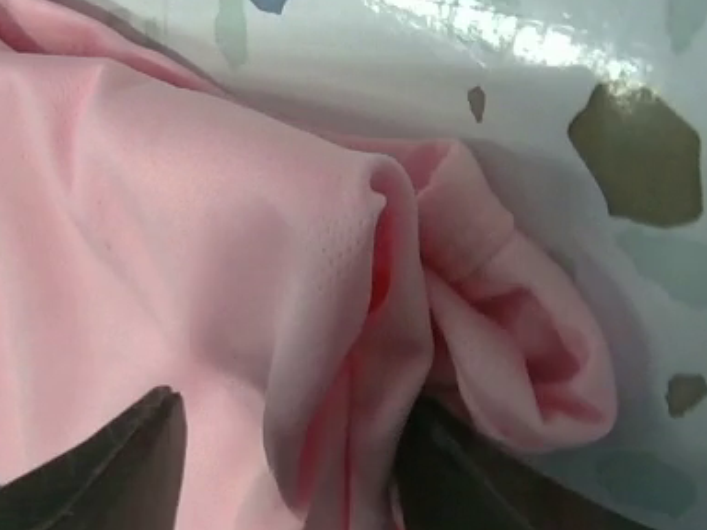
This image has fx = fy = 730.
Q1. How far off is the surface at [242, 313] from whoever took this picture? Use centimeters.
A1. 12.8 centimeters

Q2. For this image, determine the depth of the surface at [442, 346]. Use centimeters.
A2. 11.6 centimeters

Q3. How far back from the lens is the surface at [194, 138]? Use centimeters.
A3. 12.2 centimeters

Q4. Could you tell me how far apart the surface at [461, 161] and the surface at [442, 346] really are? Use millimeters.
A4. 29 millimeters

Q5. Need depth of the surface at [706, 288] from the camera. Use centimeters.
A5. 9.9 centimeters

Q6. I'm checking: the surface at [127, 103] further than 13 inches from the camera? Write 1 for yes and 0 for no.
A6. 0

